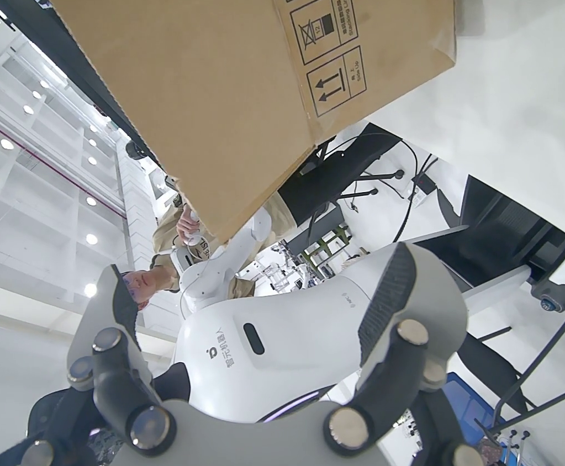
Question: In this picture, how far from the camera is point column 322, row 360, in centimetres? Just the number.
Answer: 49

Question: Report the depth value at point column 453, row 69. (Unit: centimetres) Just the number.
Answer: 29

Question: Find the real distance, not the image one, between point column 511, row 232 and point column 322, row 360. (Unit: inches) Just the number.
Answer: 26

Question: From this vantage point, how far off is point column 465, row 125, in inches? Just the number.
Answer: 13

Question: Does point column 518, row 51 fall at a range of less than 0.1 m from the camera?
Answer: No

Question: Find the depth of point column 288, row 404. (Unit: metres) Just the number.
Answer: 0.45

